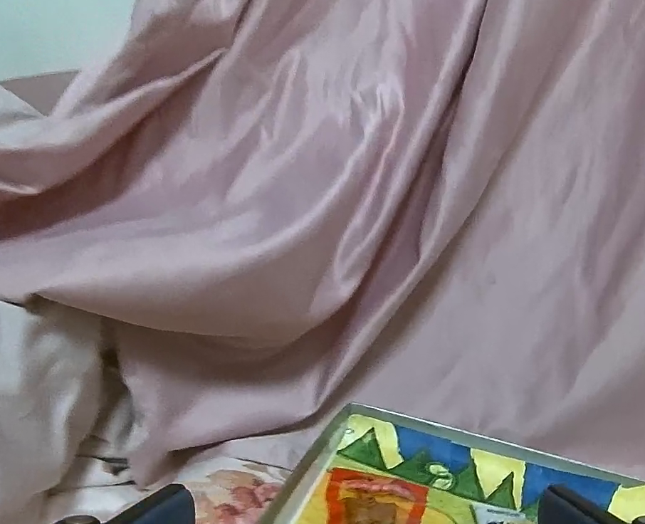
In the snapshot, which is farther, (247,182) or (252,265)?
(247,182)

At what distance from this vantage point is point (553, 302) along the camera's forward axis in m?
0.515

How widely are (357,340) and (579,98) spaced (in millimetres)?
360

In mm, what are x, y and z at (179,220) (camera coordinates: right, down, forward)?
(-114, -35, 414)

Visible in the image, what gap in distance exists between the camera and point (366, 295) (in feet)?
1.510

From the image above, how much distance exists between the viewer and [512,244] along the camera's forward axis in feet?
1.769

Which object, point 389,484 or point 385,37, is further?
point 385,37

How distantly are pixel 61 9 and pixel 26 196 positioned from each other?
19.09 inches

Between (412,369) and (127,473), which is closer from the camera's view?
(127,473)

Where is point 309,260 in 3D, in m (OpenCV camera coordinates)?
(-0.010, -0.001, 0.399)

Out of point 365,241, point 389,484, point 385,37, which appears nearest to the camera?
point 389,484

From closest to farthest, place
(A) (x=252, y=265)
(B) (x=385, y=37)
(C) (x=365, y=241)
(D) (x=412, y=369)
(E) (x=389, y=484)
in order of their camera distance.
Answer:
(A) (x=252, y=265)
(E) (x=389, y=484)
(C) (x=365, y=241)
(B) (x=385, y=37)
(D) (x=412, y=369)

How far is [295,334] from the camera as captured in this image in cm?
42.4

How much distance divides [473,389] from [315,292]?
9.14 inches

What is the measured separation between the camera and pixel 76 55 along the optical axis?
0.715m

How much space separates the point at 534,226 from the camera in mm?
534

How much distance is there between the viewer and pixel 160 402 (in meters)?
0.392

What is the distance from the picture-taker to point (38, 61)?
2.419ft

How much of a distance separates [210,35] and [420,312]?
1.136 ft

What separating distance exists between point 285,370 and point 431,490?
170 millimetres

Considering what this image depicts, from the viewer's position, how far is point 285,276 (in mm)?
384

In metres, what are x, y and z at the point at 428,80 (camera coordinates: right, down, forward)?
(0.091, -0.165, 0.450)

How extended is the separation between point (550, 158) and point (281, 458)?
408 millimetres
